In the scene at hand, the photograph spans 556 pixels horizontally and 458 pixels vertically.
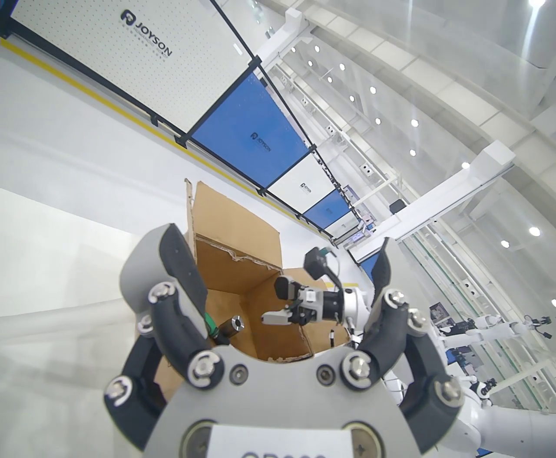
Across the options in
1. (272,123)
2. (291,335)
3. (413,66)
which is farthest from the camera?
(413,66)

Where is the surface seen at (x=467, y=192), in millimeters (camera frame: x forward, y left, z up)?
(4859, -4542, 893)

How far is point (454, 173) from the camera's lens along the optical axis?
18.073 feet

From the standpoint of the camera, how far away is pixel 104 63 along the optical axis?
1.449 meters

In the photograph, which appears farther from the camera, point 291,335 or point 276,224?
point 276,224

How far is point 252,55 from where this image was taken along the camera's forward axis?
1836mm

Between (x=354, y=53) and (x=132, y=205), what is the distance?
286.74 inches

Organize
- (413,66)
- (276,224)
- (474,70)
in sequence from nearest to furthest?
(276,224), (474,70), (413,66)

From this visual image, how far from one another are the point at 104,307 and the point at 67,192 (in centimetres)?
102.5

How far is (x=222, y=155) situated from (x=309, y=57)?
21.094 ft

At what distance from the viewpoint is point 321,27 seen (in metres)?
5.775

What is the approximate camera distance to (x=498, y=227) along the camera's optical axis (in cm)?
535.9

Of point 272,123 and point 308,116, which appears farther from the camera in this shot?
point 308,116

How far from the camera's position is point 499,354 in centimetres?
488.8

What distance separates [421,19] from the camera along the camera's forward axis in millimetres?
3868

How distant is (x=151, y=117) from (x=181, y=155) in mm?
406

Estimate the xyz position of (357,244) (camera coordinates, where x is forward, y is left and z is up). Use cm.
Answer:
(599.6, -217.9, -44.1)

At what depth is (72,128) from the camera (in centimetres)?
118.2

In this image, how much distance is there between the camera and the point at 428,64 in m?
4.642

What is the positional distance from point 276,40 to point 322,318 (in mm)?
7297

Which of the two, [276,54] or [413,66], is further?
[276,54]

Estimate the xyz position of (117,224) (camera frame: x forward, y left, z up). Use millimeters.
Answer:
(1082, 888, 23)

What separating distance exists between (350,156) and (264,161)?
4.454 metres
